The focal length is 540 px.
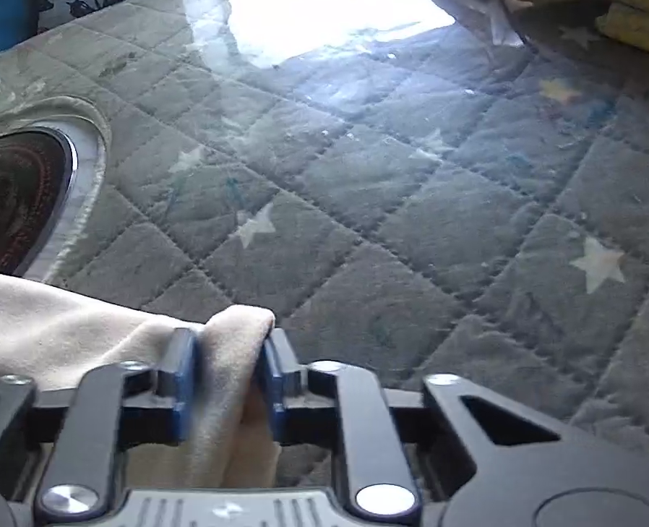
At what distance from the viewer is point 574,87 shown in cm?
23.9

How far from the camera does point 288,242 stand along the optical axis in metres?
0.22

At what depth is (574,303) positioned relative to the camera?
171 millimetres

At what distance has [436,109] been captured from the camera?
25.3cm

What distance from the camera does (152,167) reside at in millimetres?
282

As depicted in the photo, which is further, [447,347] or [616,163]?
[616,163]

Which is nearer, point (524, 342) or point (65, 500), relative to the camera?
point (65, 500)

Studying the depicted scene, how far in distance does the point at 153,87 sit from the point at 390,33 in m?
0.17

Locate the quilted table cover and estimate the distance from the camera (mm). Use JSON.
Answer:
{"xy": [407, 204], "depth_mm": 217}

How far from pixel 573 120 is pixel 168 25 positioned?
34.3 cm

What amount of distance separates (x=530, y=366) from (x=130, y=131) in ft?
0.88

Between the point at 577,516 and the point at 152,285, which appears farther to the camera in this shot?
the point at 152,285

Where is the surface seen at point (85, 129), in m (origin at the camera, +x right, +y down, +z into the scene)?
(-0.165, -0.092, 0.339)

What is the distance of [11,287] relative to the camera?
7.62 inches

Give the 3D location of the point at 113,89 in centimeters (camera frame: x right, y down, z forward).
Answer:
(-15.5, -13.0, 36.4)

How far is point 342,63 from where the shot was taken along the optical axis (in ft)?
0.99

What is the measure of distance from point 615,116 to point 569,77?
0.04 metres

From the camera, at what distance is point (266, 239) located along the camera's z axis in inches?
8.85
